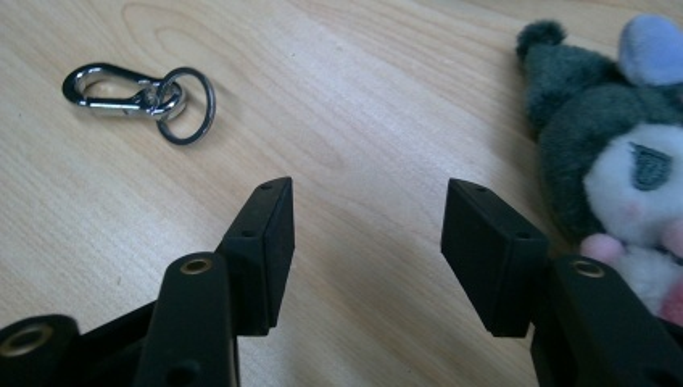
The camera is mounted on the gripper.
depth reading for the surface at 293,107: 141 millimeters
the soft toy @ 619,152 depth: 91 millimeters
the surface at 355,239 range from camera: 126 millimeters
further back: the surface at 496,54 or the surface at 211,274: the surface at 496,54
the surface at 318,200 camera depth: 130 millimeters
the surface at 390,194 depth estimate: 130 millimeters
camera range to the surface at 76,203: 133 millimeters
